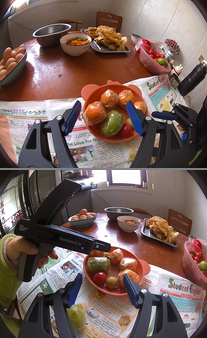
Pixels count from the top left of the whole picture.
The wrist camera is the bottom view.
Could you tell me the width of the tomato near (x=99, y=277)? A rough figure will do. About 31 mm across.
